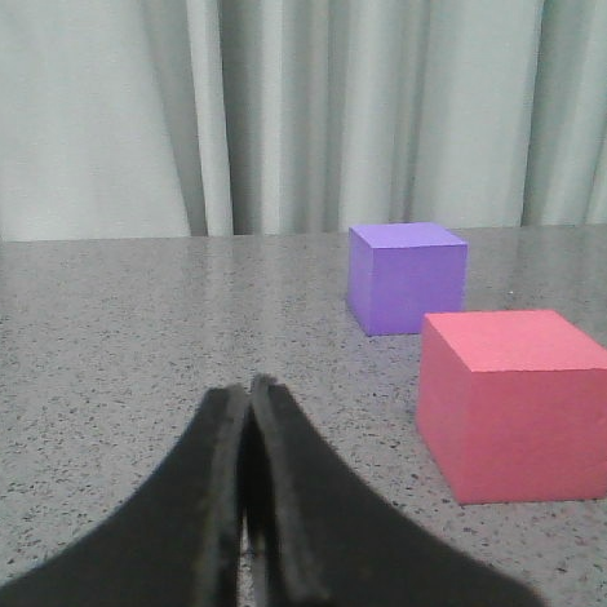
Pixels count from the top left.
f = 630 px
What distance is there between the purple cube located at <404, 277> and the pink-red cube located at <518, 404>?
16.6 centimeters

What width must the gripper clear to close on the purple cube located at <404, 277>?
8.1 centimeters

Can you tell me which is farther away, the purple cube located at <404, 277> or the pink-red cube located at <518, 404>?
the purple cube

